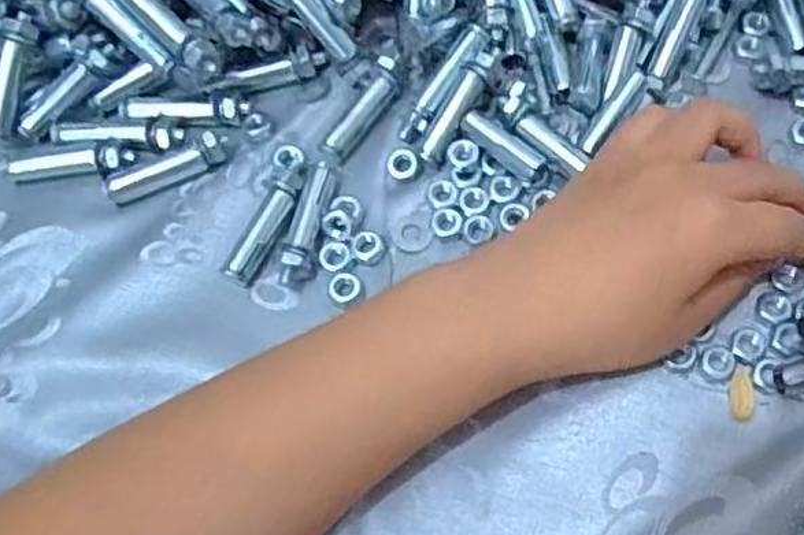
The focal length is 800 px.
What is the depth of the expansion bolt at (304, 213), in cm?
32.5
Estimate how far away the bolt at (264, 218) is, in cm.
32.8
